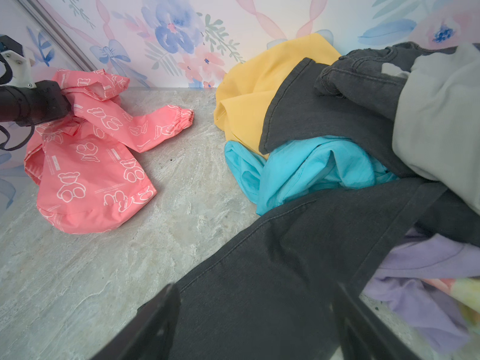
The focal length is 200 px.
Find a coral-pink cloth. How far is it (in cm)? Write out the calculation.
Position in the image: (95, 186)
Endpoints: (58, 228), (119, 106)
Apparent size = sqrt((119 - 58)**2 + (228 - 106)**2) = 136 px
Actual size ~ 28.7 cm
Depth = focal length * actual size / apparent size = 200 * 28.7 / 136 = 42.2 cm
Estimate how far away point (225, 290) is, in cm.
30.1
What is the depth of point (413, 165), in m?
0.20
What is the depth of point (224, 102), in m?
0.40
